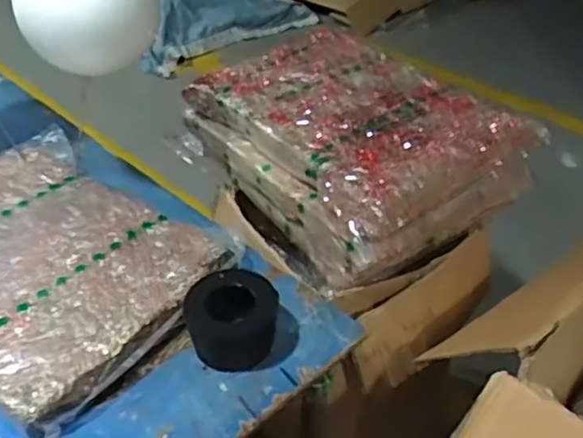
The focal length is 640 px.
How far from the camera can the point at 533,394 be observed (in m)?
0.77

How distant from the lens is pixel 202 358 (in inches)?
32.43

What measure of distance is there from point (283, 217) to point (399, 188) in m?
0.23

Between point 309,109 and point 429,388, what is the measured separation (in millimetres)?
793

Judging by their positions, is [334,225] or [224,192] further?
[224,192]

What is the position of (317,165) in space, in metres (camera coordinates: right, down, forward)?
(0.040, -0.084, 1.002)

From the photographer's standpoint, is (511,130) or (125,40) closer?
(125,40)

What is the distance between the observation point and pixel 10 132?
1.35 m

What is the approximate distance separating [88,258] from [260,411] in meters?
0.33

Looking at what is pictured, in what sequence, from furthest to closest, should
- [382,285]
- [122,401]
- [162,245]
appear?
[382,285], [162,245], [122,401]

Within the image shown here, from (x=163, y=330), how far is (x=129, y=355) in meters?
0.05

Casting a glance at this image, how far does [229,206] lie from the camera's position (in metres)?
1.20

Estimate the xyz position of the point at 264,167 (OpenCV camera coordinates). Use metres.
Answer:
(-0.045, -0.089, 1.096)

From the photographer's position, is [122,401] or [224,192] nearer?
[122,401]

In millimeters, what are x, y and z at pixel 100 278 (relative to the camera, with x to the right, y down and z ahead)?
(-260, 80, 878)

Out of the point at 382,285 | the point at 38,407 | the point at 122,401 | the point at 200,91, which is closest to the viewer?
the point at 38,407

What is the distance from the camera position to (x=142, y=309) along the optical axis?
0.83 m

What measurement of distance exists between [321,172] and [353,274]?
164mm

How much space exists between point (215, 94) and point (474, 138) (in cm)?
47.9

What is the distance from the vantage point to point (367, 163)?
99.2cm

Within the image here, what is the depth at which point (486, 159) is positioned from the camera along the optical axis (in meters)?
1.02

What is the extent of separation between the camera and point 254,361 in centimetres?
82.9

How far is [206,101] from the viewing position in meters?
1.22
